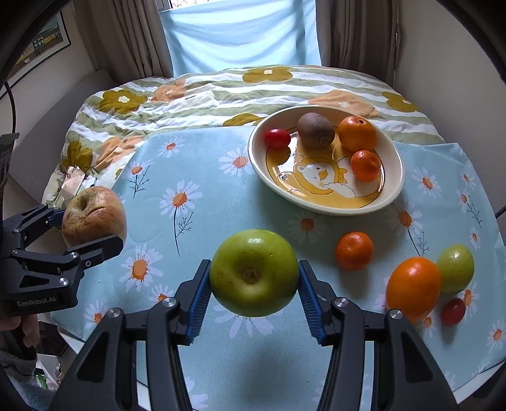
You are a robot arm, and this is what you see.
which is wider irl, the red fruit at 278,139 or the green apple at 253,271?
green apple
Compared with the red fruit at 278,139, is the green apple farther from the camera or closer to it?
closer
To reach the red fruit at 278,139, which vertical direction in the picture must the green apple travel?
up
